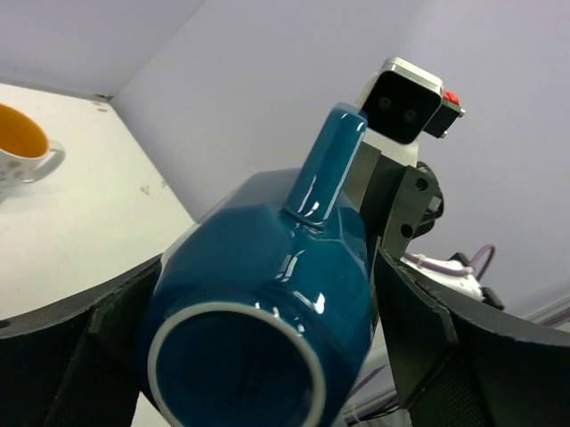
Operator: If a robot correctly reported which side of the orange-lined mug at (x=30, y=156) the dark blue mug at (x=256, y=331) is on, what did it report, right or left?
(1) right
(2) left
Robot: (1) right
Operator: Compared with the orange-lined mug at (x=30, y=156), does the dark blue mug at (x=256, y=331) need the focus ring turned more toward infinity?
(1) no
(2) yes
Robot: (1) no
Operator: With a depth crop keeping only points closer than some threshold, which of the orange-lined mug at (x=30, y=156) or the dark blue mug at (x=256, y=331) could be kept while the other is removed?
(1) the orange-lined mug
(2) the dark blue mug
Robot: (2) the dark blue mug
Operator: Suppose the orange-lined mug at (x=30, y=156) is dragged straight away from the dark blue mug at (x=256, y=331). Which way does it move in the camera's view, right or left?
(1) left
(2) right
Robot: (1) left
